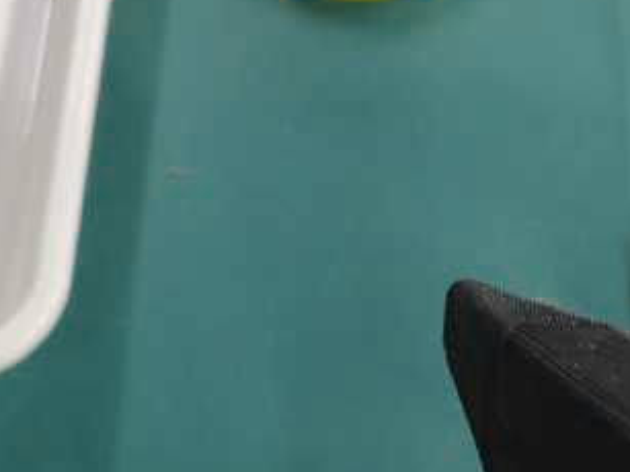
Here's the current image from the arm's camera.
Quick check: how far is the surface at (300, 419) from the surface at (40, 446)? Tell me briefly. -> Best guess: 0.076 m.
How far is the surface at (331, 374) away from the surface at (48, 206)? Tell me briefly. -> Best guess: 0.097 m.
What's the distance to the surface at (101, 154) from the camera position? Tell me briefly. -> Looks like 0.421 m.
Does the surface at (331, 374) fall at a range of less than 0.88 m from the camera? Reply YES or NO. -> YES
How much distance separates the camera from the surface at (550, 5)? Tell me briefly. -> 0.458 m or so.
